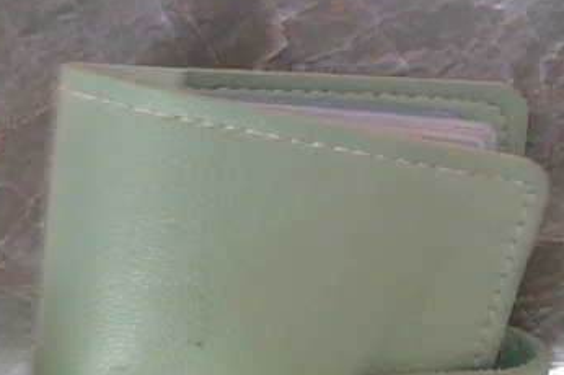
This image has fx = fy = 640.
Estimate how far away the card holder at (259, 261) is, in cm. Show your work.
True size ≈ 7.2 cm
Edges: (43, 280), (512, 300)
Size in the image = √((512 - 43)² + (300 - 280)²) = 469 px
Depth = focal length × true size / size in the image = 640 × 7.2 / 469 = 9.8 cm
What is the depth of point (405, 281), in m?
0.094
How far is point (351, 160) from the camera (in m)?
0.088
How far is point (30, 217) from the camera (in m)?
0.148
